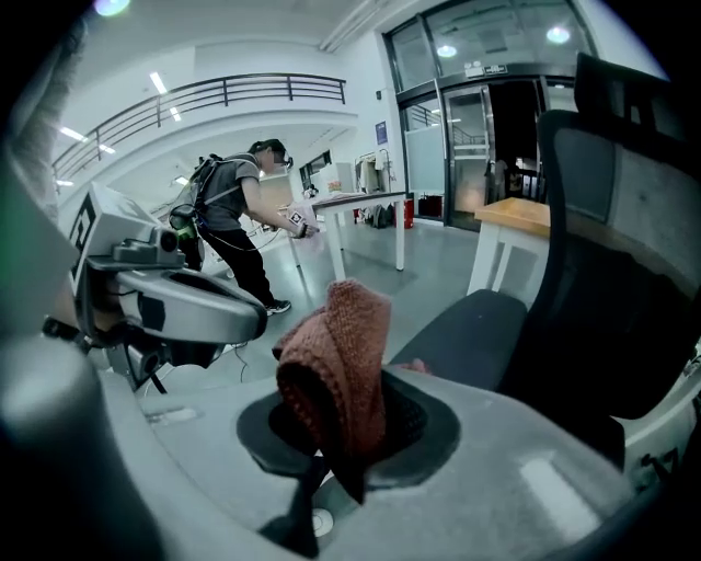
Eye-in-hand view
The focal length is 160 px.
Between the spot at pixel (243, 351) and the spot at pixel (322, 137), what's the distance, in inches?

209.8 inches

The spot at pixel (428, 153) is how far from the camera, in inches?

93.5 inches

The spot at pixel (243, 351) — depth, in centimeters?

99.9 centimeters

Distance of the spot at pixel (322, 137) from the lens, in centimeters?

371.3 centimeters

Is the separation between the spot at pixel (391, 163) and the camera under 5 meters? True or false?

True

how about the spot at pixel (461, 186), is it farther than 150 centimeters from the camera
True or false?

True

